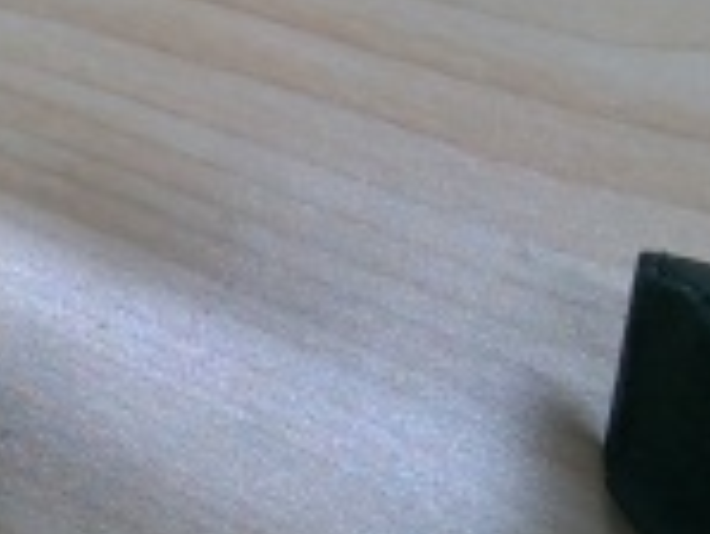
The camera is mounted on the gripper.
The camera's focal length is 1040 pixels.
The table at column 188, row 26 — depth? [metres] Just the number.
0.131
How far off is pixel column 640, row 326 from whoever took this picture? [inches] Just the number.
3.6
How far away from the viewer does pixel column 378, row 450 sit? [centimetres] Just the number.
10.7
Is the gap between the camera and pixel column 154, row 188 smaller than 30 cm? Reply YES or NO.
YES
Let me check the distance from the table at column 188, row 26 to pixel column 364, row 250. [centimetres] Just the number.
3.8
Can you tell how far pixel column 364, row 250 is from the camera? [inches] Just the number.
4.7
